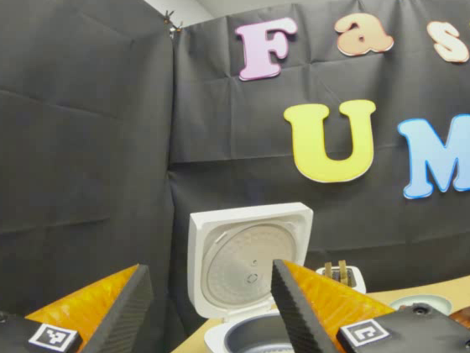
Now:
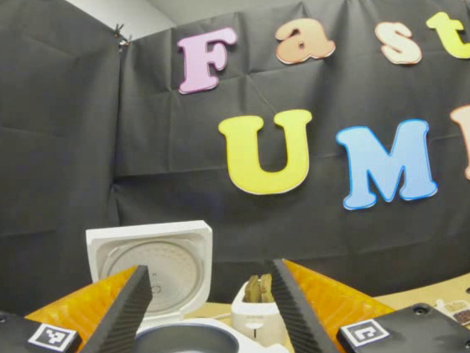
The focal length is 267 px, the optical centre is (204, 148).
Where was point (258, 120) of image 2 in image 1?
[323, 109]
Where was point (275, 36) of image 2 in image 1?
[334, 28]
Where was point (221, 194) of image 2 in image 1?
[285, 182]
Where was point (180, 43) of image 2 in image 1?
[238, 30]
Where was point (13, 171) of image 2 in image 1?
[67, 152]
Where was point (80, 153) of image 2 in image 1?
[137, 137]
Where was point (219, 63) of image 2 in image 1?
[280, 51]
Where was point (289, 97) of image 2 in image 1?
[352, 87]
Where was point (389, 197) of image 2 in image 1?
[443, 188]
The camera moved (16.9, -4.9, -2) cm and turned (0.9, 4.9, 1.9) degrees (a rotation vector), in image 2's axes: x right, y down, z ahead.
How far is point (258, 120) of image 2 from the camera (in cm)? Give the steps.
In image 1: (323, 109)
Lens distortion: too large to triangulate
Depth by eye ~ 102.9 cm
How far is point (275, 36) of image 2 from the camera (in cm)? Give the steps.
In image 1: (334, 28)
Lens distortion: too large to triangulate
Depth by eye ~ 109.0 cm
